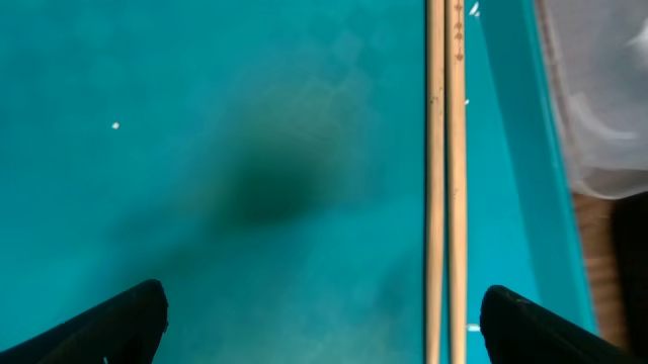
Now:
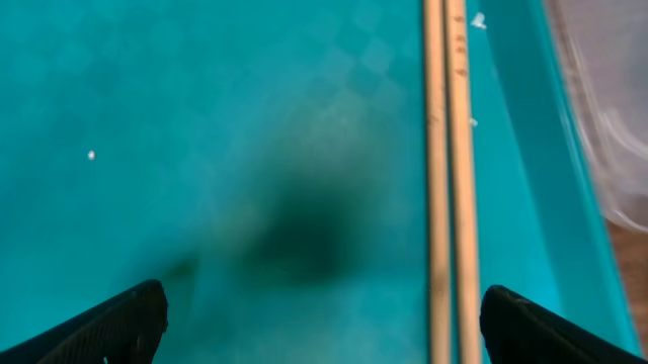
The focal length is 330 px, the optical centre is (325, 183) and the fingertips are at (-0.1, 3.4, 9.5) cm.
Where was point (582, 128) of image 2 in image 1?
[556, 109]
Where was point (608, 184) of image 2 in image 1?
[573, 157]
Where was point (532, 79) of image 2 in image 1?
[518, 65]
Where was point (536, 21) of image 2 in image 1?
[525, 14]
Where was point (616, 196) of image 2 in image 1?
[579, 168]
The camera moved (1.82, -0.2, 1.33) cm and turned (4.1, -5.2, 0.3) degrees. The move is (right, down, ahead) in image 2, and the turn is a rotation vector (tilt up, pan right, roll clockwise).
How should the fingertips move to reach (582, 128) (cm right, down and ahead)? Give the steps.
Same point in image 1: (556, 109)
Lens distortion: small
With the camera's turn undone = (556, 109) rotated by (-4.1, 5.2, -0.3) degrees = (600, 128)
Parallax in x = 600 - 582 = 18 px
Pixels from centre = 600 - 325 = 275 px
Depth = (focal length * move right - pixels from centre * move ahead) / parallax = (330 * 1.82 - 275 * 1.33) / 18 = (600.6 - 365.75) / 18 = 234.85 / 18 = 13.0 cm
Right of the camera ~ 10.3 cm
Down from the camera ~ -2.2 cm
From the fingertips = (right, down, depth) - fingertips = (10.3, -2.2, 13.0) - (-0.1, 3.4, 9.5) = (10.4, -5.6, 3.5) cm
If I closed now, would that point be between the fingertips? no
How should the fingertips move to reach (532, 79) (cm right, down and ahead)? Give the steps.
Same point in image 1: (518, 65)
Lens distortion: small
With the camera's turn undone = (518, 65) rotated by (-4.1, 5.2, -0.3) degrees = (555, 84)
Parallax in x = 555 - 532 = 23 px
Pixels from centre = 555 - 325 = 230 px
Depth = (focal length * move right - pixels from centre * move ahead) / parallax = (330 * 1.82 - 230 * 1.33) / 23 = (600.6 - 305.9) / 23 = 294.7 / 23 = 12.8 cm
Right of the camera = (x - centre x) * depth / focal length = (532 - 325) * 12.8 / 330 = 8.0 cm
Down from the camera = (y - centre y) * depth / focal length = (79 - 183) * 12.8 / 330 = -4.0 cm
From the fingertips = (right, down, depth) - fingertips = (8.0, -4.0, 12.8) - (-0.1, 3.4, 9.5) = (8.1, -7.4, 3.3) cm
If I closed now, would that point be between the fingertips? no
